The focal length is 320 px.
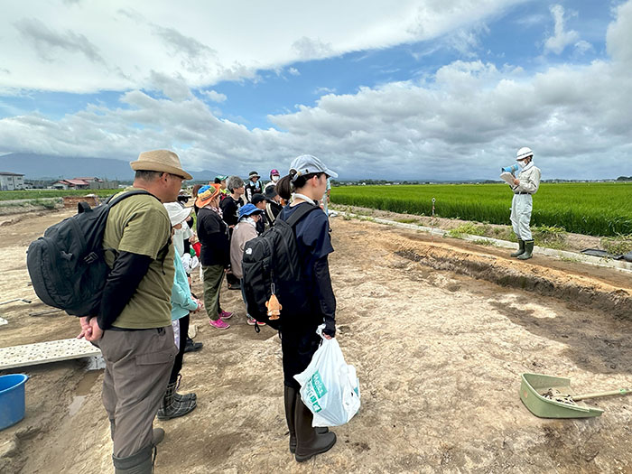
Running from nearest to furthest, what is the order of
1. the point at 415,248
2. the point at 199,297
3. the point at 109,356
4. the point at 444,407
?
the point at 109,356 → the point at 444,407 → the point at 199,297 → the point at 415,248

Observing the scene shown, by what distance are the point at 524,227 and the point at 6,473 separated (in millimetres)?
7322

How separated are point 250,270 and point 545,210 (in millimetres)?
9128

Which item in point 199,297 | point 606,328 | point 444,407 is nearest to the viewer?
point 444,407

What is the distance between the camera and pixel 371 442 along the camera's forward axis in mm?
2156

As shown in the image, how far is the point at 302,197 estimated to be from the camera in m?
1.92

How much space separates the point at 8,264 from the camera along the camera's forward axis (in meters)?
8.38

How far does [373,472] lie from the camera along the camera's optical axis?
6.33 feet

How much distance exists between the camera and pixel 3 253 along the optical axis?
979cm

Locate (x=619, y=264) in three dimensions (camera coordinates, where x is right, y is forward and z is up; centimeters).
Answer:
(514, 543, -47)

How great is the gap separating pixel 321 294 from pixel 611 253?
7.13 m

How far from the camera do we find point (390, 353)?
324cm

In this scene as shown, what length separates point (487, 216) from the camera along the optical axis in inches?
404

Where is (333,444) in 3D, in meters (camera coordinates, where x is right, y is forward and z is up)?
(0.12, 2.14, -1.39)

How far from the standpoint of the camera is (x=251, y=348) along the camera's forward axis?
3547 millimetres

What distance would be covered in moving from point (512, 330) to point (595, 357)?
0.73m

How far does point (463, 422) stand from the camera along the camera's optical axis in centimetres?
229

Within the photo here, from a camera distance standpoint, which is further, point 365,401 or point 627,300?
point 627,300

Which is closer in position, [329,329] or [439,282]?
[329,329]

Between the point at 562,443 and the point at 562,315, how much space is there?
8.31 feet

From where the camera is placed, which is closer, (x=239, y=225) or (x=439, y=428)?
(x=439, y=428)

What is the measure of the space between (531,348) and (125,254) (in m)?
3.66

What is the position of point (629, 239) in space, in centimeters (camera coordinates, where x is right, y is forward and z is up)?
(622, 636, -5)
